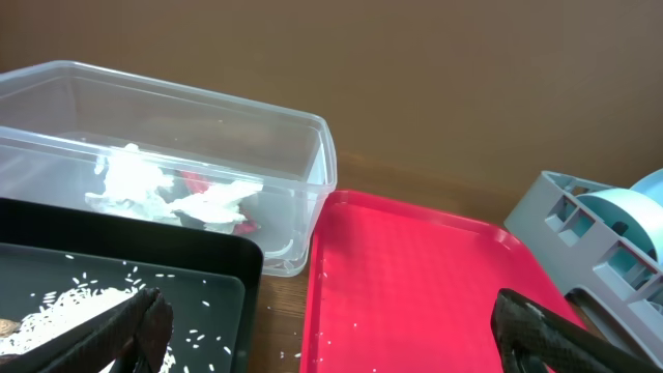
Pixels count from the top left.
Query: How far off are the gripper fingertips from the black tray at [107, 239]?
Result: 26.9 cm
